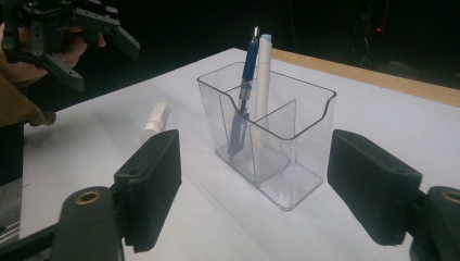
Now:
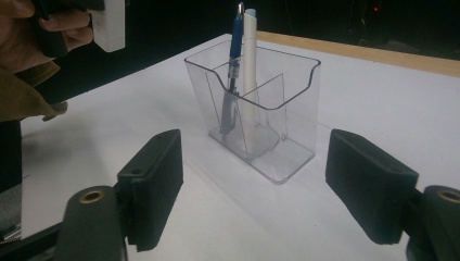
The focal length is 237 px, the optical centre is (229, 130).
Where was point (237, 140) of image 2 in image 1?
[244, 161]
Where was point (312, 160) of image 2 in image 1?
[321, 187]
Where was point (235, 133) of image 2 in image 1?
[245, 155]
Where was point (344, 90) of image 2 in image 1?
[351, 115]
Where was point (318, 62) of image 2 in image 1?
[334, 94]
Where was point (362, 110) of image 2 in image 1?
[370, 137]
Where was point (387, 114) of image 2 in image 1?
[395, 143]
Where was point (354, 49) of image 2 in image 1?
[360, 72]
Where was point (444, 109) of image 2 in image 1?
[451, 141]
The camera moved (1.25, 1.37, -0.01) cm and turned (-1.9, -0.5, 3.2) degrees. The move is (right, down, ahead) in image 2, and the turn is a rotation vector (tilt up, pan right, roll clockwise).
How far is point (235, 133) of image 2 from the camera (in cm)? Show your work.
Same point in image 1: (245, 155)
Lens distortion: small
With the camera's turn undone = (245, 155) rotated by (1.9, 0.5, -3.2) degrees = (248, 146)
Shift in x = 248 − 235 = 13 px
Pixels from centre = 248 − 229 = 19 px
Depth = (focal length × move right − pixels from centre × move ahead) / shift = (237 × 1.25 − 19 × (-0.01)) / 13 = (296.25 − (-0.19)) / 13 = 296.44 / 13 = 22.8 cm
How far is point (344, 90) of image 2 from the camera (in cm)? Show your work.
Same point in image 1: (351, 115)
Lens distortion: small
With the camera's turn undone = (351, 115) rotated by (1.9, 0.5, -3.2) degrees = (353, 100)
Shift in y = 100 − 90 = 10 px
Pixels from centre = 100 − 130 = -30 px
Depth = (focal length × move down − pixels from centre × move ahead) / shift = (237 × 1.37 − (-30) × (-0.01)) / 10 = (324.69 − 0.3) / 10 = 324.39 / 10 = 32.4 cm
